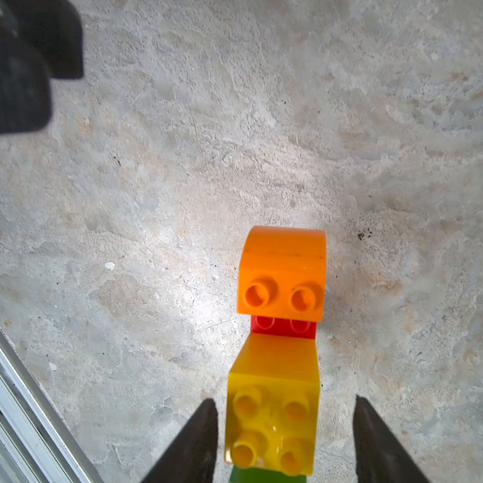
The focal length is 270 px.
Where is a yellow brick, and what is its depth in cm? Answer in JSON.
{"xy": [272, 413], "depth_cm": 9.4}
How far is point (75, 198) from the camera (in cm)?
24.2
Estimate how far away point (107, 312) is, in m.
0.248
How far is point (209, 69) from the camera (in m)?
0.222
